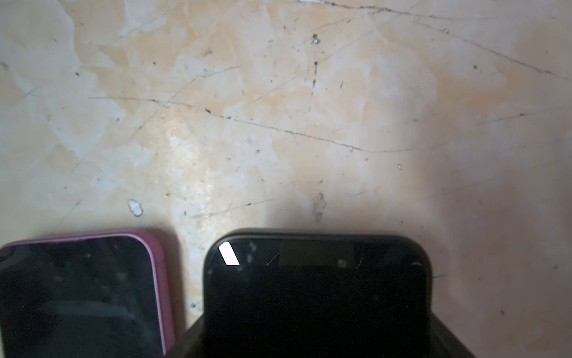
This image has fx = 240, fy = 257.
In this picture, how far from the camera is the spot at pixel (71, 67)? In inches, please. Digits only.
4.9
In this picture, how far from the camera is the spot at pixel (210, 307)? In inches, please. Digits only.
3.1
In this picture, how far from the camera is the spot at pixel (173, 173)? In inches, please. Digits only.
4.6
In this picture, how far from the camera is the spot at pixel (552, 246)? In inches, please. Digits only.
3.7
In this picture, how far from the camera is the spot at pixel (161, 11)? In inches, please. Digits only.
4.6
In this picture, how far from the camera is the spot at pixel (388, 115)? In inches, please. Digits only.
4.1
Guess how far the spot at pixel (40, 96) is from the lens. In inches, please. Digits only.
4.9
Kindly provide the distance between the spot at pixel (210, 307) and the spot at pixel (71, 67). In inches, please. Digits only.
4.7
